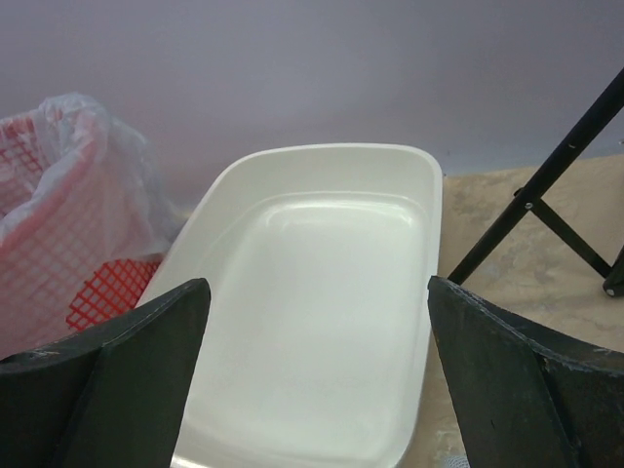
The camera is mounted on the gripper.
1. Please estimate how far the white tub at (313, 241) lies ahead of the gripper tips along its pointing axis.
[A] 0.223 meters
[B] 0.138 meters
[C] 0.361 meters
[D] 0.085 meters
A
